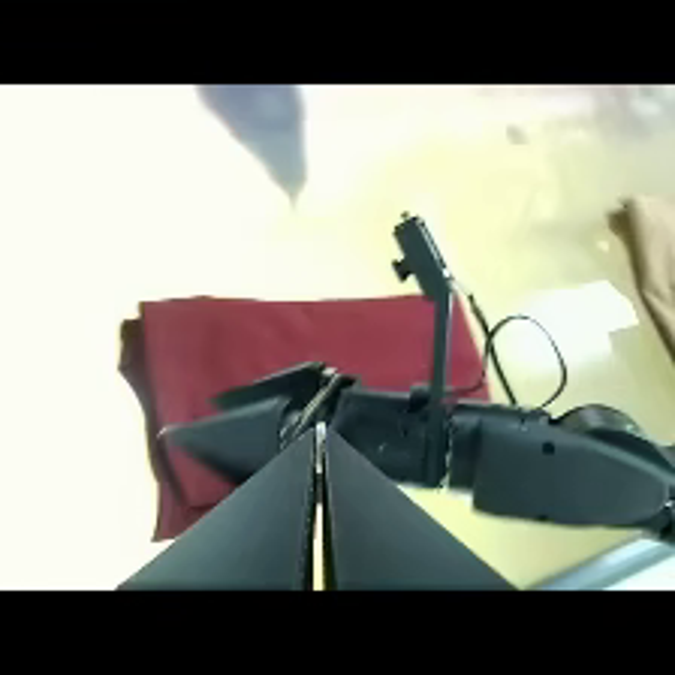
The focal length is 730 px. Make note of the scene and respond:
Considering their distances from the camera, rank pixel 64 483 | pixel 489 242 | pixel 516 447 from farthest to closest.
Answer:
pixel 489 242, pixel 64 483, pixel 516 447

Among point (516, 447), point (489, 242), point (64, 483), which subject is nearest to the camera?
point (516, 447)

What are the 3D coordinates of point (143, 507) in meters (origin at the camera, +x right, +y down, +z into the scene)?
(-0.129, 0.119, 0.543)

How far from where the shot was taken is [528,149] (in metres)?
0.825

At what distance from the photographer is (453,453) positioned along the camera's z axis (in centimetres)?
36.7

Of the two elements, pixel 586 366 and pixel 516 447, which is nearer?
pixel 516 447

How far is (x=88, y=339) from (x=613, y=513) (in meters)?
0.398

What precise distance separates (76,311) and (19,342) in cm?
4.9

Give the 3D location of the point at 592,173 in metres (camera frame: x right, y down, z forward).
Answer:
(0.328, -0.208, 0.854)

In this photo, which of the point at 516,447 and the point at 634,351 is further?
the point at 634,351

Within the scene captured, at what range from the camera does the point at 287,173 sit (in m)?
0.686

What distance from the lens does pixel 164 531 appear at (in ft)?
1.780

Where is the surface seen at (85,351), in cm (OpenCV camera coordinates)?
(-17.7, 0.1, 56.2)

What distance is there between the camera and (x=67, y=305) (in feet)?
1.858

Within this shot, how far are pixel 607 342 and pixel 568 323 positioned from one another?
5.3 centimetres

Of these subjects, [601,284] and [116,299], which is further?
[601,284]

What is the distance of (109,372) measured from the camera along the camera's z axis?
0.565 m

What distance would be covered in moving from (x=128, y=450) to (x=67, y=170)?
0.240 meters

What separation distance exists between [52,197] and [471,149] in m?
0.443

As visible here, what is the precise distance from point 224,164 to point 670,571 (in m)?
0.586

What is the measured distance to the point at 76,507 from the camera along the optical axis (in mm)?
525

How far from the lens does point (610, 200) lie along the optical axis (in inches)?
33.57

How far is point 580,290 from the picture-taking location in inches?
31.08
